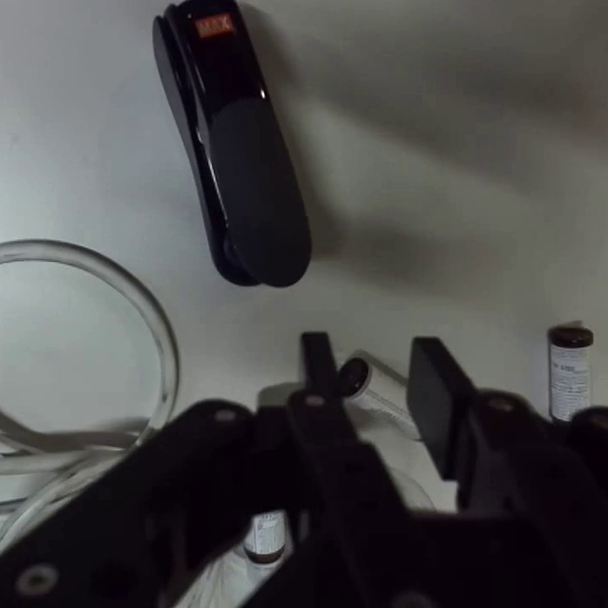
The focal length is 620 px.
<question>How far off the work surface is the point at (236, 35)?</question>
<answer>Roughly 5.2 centimeters</answer>
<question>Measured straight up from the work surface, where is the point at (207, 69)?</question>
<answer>Roughly 5.3 centimeters</answer>
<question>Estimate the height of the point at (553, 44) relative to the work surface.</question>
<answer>Roughly 0.0 centimeters</answer>
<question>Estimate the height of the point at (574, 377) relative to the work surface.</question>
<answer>Roughly 2.3 centimeters</answer>
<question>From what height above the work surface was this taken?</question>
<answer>Roughly 31.3 centimeters</answer>
